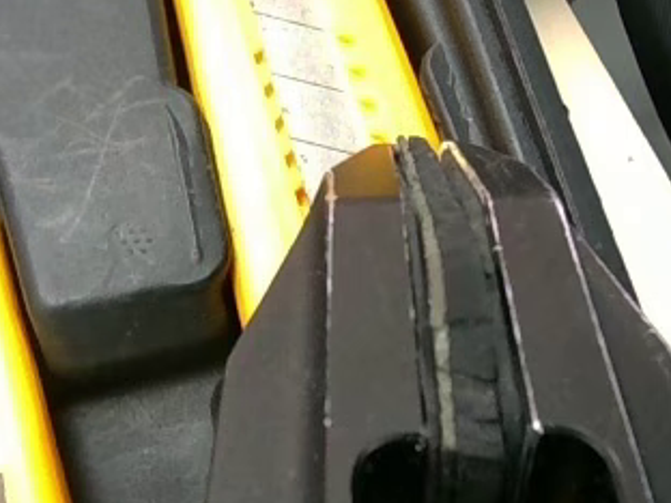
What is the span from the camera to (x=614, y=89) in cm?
12.9

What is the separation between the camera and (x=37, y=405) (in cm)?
9.5

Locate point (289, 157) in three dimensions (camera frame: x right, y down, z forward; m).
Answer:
(-0.005, -0.011, 0.102)

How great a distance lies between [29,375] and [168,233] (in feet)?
0.070

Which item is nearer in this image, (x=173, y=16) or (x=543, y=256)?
(x=543, y=256)

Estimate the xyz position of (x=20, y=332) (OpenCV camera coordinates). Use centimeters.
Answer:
(-3.5, 0.9, 9.8)

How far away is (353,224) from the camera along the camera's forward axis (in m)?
0.076

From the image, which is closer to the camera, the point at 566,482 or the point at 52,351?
the point at 566,482

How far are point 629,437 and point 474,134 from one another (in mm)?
56

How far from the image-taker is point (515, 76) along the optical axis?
0.107 meters

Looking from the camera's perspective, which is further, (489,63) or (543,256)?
(489,63)

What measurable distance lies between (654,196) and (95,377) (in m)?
0.080

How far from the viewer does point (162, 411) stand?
98 millimetres

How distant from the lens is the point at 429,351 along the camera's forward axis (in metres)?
0.061

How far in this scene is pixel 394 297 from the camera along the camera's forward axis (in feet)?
0.213

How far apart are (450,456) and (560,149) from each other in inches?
2.22

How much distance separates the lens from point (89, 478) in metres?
0.095

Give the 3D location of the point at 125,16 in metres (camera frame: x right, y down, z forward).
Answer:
(-0.027, -0.030, 0.109)

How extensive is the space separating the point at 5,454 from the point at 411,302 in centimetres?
5.0

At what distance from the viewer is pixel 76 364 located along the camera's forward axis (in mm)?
98

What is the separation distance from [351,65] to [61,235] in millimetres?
40
